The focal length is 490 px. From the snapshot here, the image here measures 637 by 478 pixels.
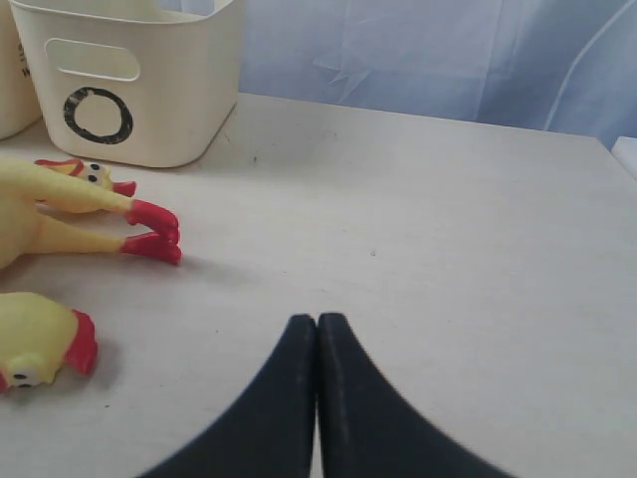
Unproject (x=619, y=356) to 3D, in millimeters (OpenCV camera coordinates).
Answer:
(217, 99, 355)

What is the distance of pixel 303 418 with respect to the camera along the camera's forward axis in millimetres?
74

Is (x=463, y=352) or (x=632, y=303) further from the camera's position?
(x=632, y=303)

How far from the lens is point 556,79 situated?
747mm

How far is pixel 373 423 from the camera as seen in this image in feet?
0.234

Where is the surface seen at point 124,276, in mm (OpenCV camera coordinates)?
(-143, 43, 367)

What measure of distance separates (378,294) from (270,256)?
0.093 m

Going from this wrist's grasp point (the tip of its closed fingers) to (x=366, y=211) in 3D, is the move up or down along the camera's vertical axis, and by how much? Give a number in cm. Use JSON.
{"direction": "up", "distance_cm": 3.8}

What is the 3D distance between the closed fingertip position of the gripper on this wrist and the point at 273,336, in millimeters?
222

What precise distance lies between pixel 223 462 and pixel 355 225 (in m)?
0.392

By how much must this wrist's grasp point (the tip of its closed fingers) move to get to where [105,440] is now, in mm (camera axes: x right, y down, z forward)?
(-114, 88, 147)

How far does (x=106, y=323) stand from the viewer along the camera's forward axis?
33.0cm

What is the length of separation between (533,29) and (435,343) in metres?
0.555

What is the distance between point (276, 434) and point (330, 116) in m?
0.600

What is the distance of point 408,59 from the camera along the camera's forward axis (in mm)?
747

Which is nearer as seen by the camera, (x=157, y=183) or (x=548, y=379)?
(x=548, y=379)

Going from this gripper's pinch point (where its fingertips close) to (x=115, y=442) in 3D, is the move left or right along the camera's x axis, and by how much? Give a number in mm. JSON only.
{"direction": "left", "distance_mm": 108}

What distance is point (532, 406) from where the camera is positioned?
0.312m

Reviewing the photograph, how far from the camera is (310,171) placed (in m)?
0.522

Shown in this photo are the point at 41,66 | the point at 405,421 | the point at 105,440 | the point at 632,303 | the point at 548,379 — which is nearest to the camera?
the point at 405,421

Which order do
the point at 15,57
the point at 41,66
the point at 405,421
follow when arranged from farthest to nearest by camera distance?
the point at 15,57
the point at 41,66
the point at 405,421

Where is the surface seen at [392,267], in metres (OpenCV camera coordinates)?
(0.063, 0.041, 0.407)

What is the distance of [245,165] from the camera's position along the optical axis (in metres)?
0.517

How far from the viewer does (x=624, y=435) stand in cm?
30.2

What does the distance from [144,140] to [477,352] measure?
342mm

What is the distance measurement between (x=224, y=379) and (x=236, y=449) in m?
0.253

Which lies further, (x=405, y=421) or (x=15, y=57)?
(x=15, y=57)
